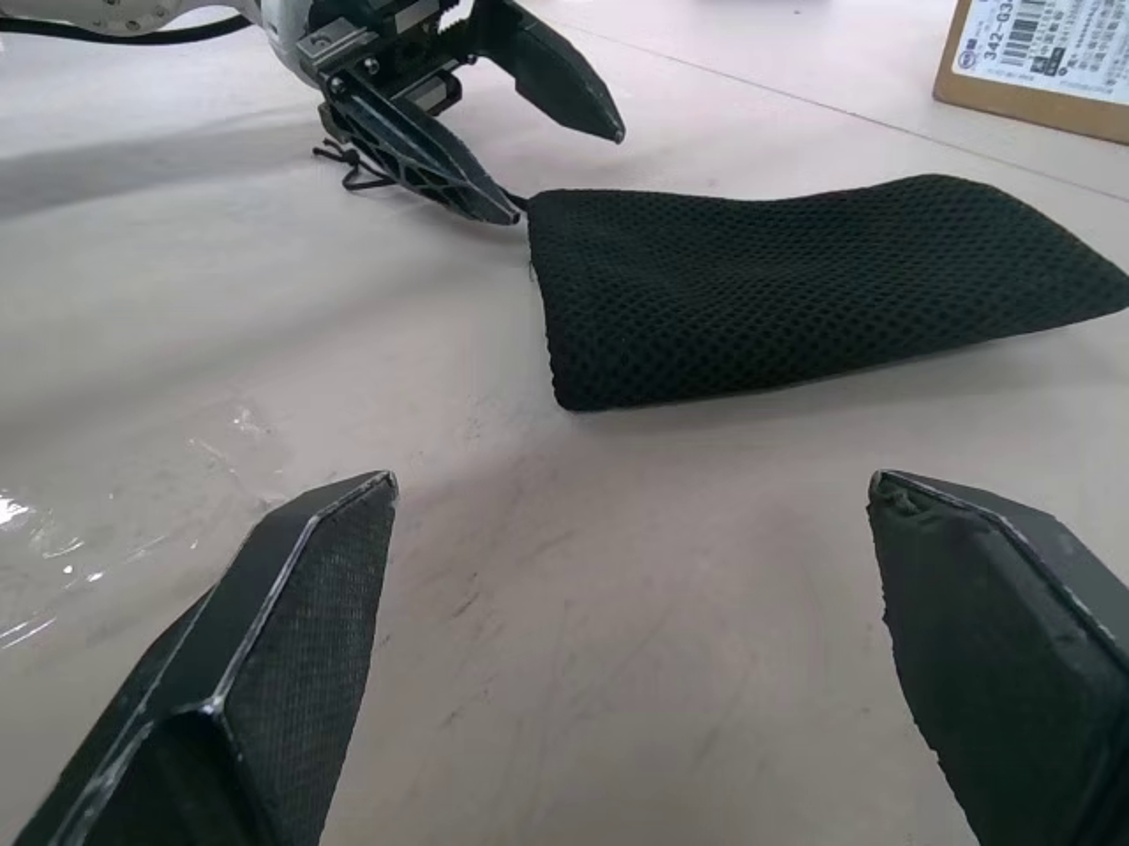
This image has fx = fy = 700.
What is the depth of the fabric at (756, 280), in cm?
17.6
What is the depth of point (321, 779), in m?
0.07
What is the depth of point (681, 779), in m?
0.10
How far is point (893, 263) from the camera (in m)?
0.19
